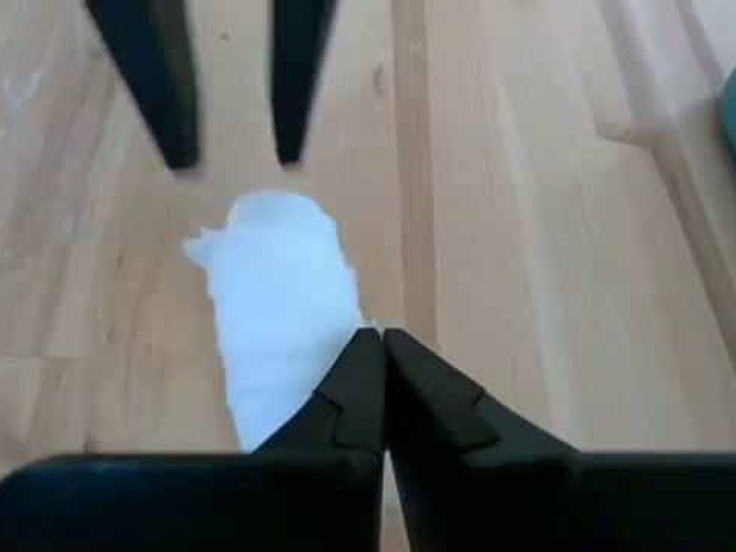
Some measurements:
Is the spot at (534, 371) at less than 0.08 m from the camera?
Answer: no
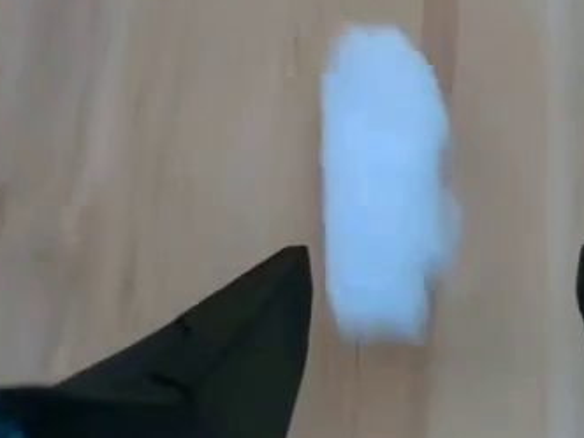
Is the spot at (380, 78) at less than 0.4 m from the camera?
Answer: yes
